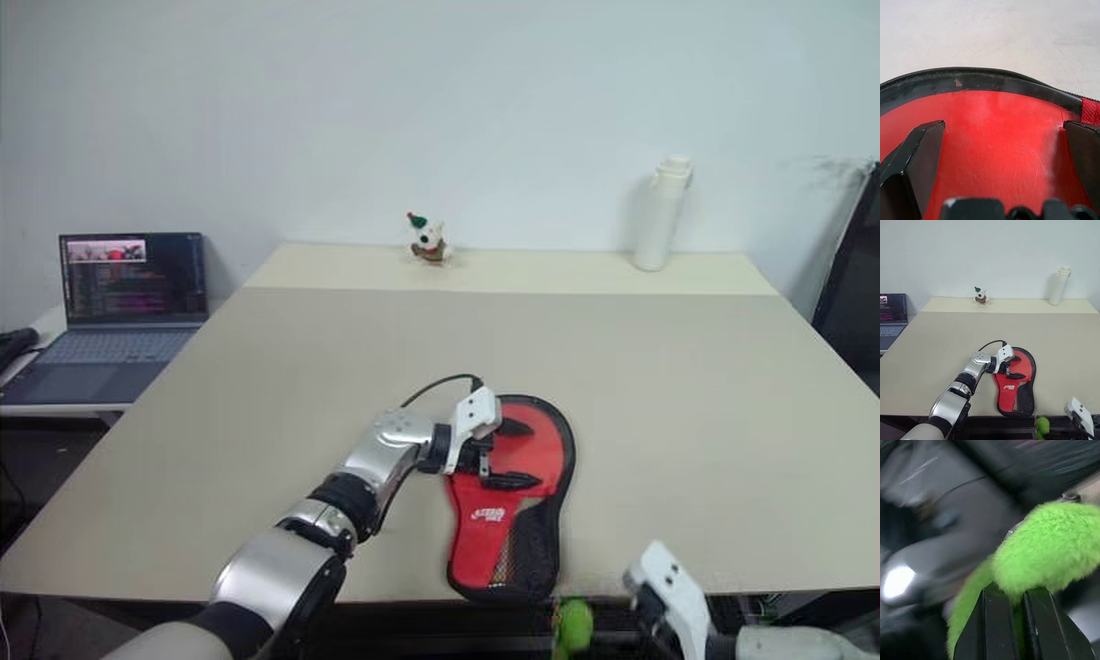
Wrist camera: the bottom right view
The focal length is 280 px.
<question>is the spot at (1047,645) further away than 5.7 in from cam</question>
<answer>nope</answer>
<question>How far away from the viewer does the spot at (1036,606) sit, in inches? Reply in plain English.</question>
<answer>The spot at (1036,606) has a depth from the camera of 3 in.</answer>
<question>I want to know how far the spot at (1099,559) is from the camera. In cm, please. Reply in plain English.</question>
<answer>The spot at (1099,559) has a depth from the camera of 9 cm.</answer>
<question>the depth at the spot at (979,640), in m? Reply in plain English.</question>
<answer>The spot at (979,640) appears at a camera distance of 0.07 m.</answer>
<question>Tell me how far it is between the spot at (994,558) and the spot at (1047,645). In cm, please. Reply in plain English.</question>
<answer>The spot at (1047,645) lies at a distance from the spot at (994,558) of about 4 cm.</answer>
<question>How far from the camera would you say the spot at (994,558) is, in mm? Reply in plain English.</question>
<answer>Measured from the camera, the spot at (994,558) is 97 mm away.</answer>
